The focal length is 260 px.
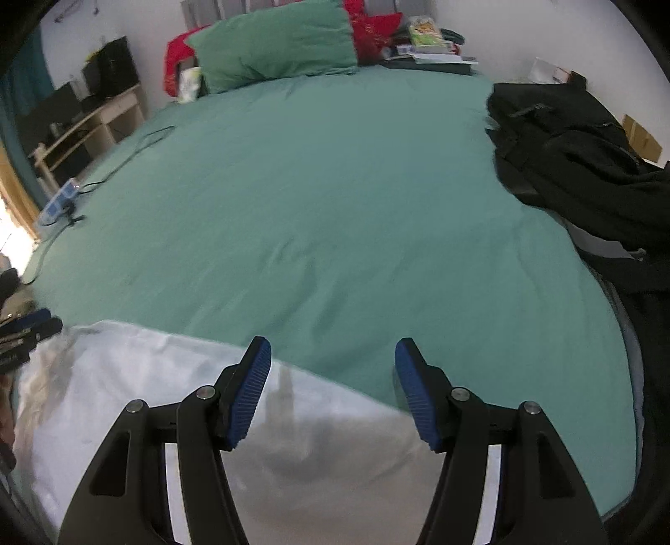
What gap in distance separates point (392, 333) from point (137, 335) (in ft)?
0.709

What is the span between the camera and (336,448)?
12.5 cm

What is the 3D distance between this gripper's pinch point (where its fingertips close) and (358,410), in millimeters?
44

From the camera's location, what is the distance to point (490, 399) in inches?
5.01

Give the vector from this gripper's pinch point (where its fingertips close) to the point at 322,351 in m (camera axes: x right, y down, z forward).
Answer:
(-0.009, 0.011, 0.033)

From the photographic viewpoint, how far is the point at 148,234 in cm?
26.3

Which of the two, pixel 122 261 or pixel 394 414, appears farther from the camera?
pixel 122 261

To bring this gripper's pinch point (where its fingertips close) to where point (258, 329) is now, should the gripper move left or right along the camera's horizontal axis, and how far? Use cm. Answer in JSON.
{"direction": "left", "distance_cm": 5.5}

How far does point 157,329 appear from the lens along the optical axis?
18.3 centimetres

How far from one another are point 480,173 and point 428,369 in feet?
0.885

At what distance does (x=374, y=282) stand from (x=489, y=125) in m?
0.409

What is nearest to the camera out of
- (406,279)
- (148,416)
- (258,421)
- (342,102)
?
(148,416)

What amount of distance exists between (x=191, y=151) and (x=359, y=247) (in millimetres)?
413

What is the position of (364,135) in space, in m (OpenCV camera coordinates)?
(0.042, -0.205, 0.329)

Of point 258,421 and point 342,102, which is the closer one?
point 258,421

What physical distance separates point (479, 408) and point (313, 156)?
319mm

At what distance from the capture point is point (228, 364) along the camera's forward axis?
156 mm

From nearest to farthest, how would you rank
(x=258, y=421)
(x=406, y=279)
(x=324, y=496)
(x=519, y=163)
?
(x=324, y=496) < (x=258, y=421) < (x=406, y=279) < (x=519, y=163)

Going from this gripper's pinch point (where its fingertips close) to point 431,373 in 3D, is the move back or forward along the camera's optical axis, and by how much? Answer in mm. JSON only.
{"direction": "back", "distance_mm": 40}

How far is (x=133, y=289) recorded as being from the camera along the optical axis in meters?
0.214

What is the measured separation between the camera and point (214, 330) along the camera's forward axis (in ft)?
0.585

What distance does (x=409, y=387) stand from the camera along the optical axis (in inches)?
3.81

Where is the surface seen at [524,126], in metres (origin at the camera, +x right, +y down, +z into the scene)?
(0.237, -0.189, 0.213)

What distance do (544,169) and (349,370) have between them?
0.276 m

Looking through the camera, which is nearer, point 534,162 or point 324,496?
point 324,496

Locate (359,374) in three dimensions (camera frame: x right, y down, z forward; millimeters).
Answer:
(16, 59, 151)

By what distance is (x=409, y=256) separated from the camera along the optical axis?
0.648 ft
